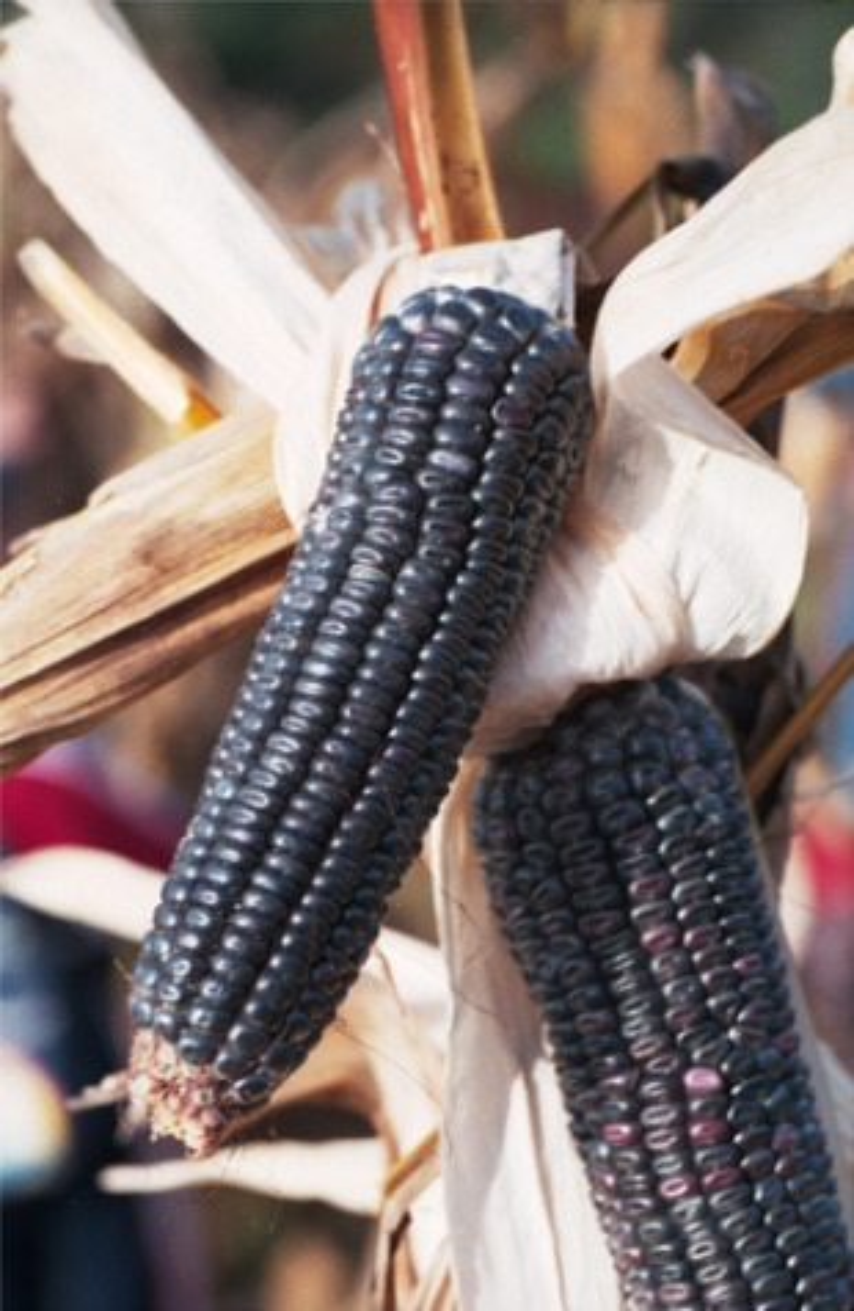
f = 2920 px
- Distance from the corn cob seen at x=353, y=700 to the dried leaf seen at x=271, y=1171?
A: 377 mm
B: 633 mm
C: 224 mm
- C
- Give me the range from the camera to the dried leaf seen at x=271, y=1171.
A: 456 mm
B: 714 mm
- B
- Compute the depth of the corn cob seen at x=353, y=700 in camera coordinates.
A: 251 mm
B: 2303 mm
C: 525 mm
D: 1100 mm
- C
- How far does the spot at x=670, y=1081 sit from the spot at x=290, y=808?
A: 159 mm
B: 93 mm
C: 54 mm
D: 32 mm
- B
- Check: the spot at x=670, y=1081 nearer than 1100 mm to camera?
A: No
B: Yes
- B
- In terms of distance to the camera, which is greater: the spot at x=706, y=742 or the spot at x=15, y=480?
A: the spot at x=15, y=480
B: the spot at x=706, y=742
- A
